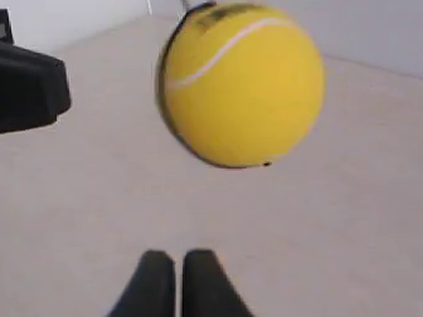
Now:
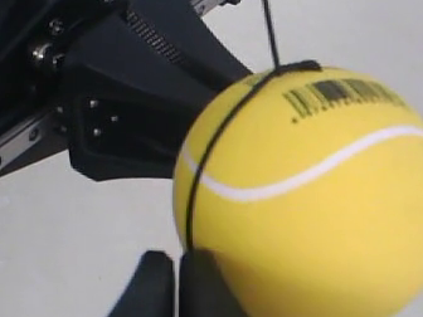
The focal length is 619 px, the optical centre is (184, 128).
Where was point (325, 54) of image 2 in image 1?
[132, 139]
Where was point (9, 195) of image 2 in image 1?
out of view
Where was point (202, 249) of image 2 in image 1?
on the gripper
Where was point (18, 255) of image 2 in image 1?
out of view
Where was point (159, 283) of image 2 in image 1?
on the gripper
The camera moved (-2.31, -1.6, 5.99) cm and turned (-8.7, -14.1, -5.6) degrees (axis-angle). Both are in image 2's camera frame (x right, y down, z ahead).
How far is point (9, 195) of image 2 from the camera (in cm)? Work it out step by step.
In image 1: out of view, so can't triangulate
Depth ≈ 50.5 cm
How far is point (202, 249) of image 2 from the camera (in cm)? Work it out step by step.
In image 1: it moves with the camera, so can't triangulate
Depth ≈ 11.6 cm
